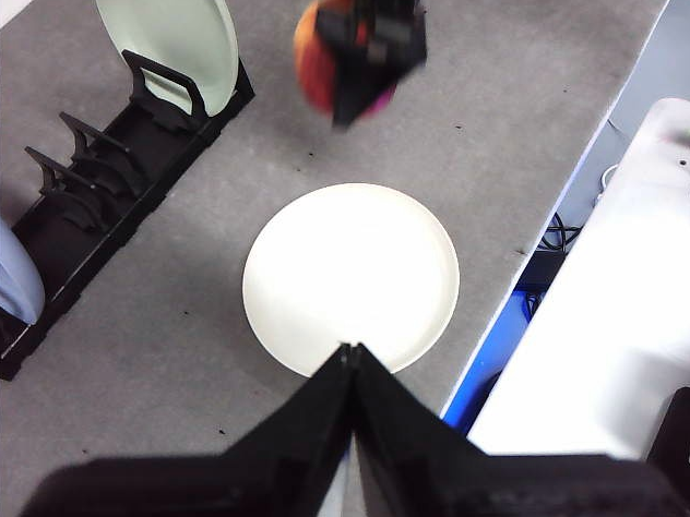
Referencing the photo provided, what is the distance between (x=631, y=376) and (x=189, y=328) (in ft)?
1.297

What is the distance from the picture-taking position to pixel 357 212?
499 mm

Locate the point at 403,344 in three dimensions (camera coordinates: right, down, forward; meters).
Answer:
(0.052, 0.076, 0.438)

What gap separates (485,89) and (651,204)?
0.694 feet

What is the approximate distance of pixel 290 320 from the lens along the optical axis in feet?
1.517

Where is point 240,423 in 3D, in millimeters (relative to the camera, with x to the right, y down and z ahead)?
(-92, 146, 438)

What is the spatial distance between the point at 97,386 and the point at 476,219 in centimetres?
39.6

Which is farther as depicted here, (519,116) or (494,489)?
(519,116)

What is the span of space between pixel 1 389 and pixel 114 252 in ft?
0.542

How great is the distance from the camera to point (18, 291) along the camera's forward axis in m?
0.413

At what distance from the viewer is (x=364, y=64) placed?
0.351 metres

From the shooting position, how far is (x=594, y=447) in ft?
1.274

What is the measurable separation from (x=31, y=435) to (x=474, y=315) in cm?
41.9

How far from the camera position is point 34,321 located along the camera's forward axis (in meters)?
0.456

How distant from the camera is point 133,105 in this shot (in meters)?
0.592

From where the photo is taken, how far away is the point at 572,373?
41.5 cm

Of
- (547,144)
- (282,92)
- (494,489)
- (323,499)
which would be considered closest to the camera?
(494,489)

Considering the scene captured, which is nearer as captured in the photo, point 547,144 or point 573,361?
point 573,361

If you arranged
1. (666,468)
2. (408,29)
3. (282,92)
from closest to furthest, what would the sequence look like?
(408,29) < (666,468) < (282,92)

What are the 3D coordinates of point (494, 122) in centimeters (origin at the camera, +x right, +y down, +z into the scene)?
(16.2, -14.8, 53.9)

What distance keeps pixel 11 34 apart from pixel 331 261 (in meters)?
0.611

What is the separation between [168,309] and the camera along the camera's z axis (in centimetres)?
49.5

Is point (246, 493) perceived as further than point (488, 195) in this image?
No
